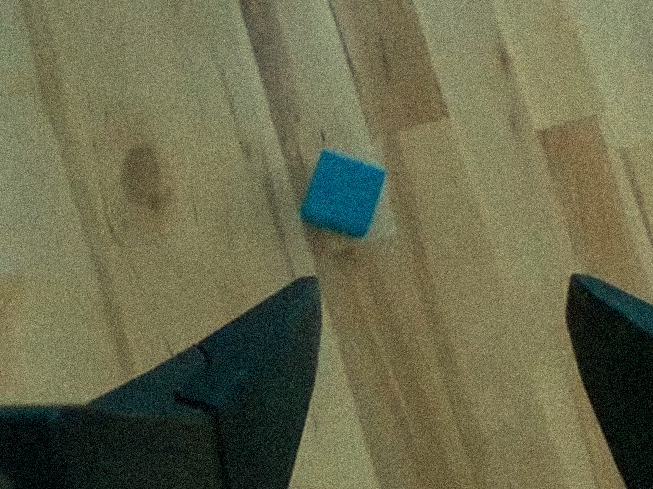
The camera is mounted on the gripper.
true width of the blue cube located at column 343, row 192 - 33 millimetres.
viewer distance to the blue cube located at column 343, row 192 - 233 millimetres.
